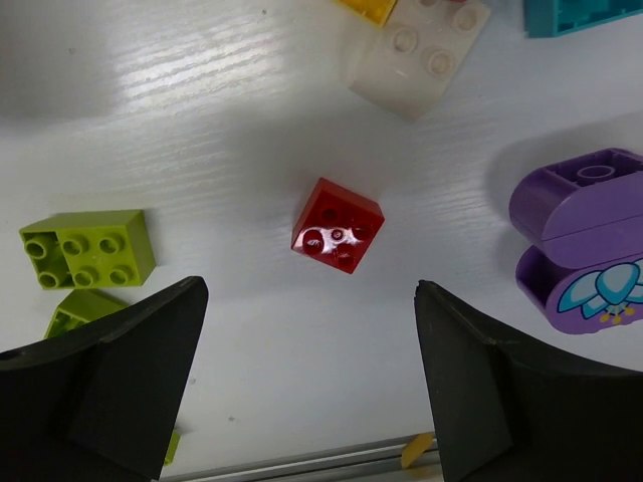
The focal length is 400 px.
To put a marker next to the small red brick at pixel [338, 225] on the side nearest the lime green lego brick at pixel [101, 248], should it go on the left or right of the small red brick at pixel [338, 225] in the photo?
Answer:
Left.
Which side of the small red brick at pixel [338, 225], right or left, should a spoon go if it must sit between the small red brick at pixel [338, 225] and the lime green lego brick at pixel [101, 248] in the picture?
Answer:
Left.
